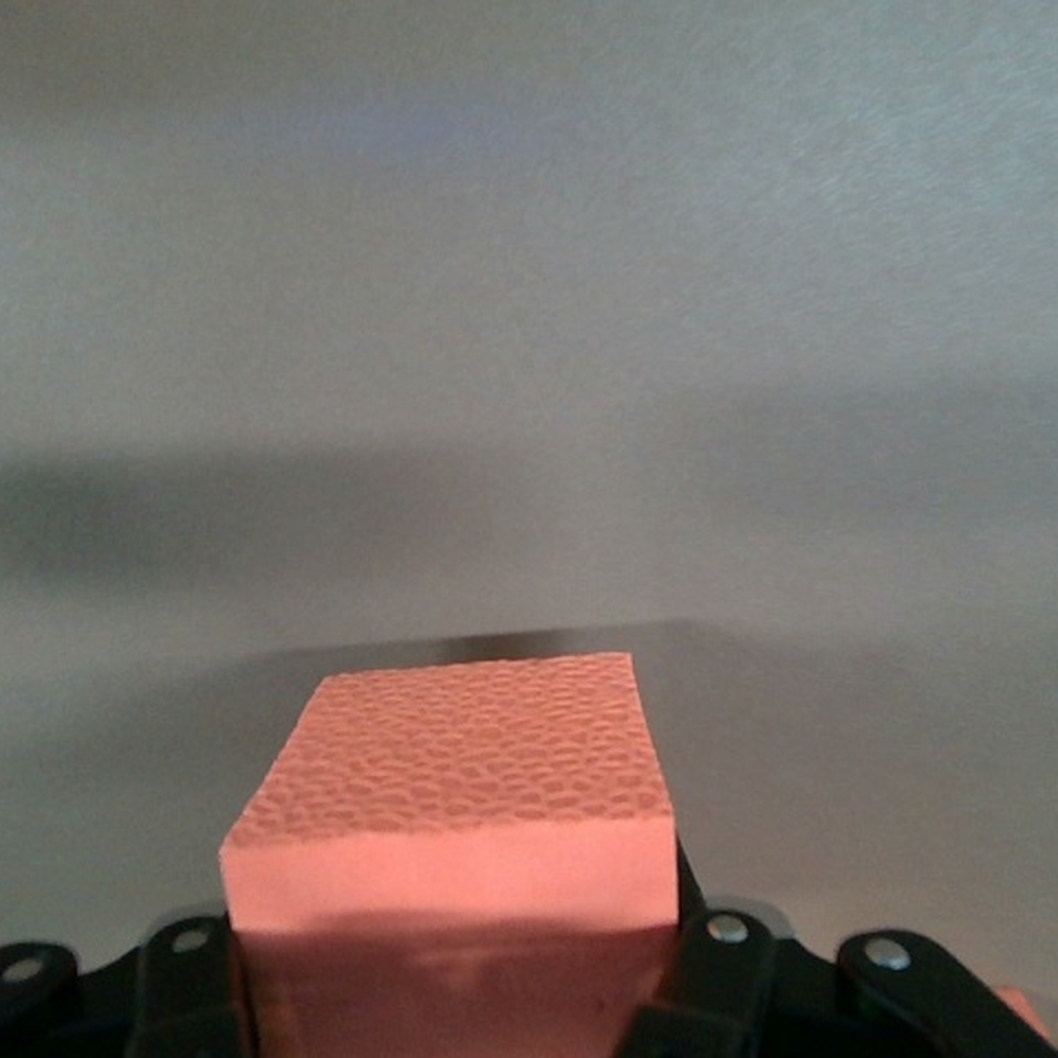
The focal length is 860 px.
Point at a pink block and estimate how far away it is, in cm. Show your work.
Location: (448, 865)
Endpoints: (224, 882), (673, 850)
Apparent size = sqrt((673 - 224)^2 + (882 - 850)^2) = 450 px
Real size ≈ 5.7 cm
Depth = focal length * real size / apparent size = 860 * 5.7 / 450 = 10.9 cm
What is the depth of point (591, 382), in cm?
18.9
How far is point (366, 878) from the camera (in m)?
0.107
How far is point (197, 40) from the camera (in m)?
0.173
